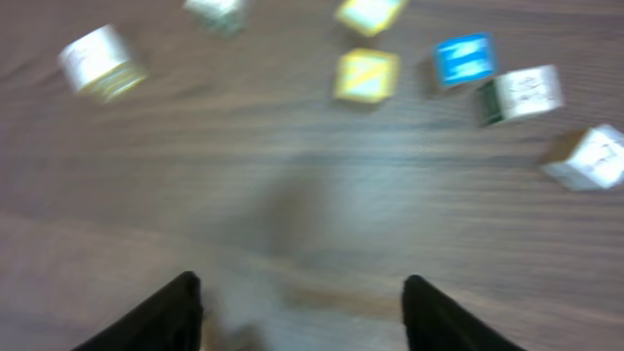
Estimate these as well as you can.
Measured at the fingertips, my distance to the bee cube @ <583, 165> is 0.207 metres.
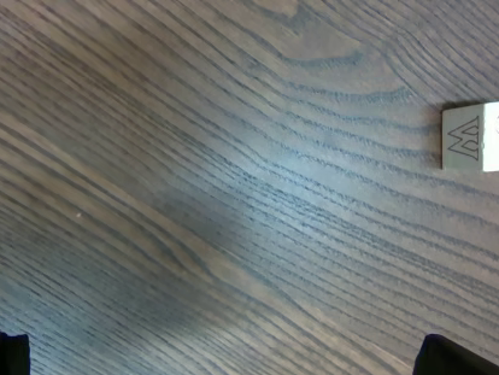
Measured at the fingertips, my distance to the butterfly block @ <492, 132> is 0.169 metres.
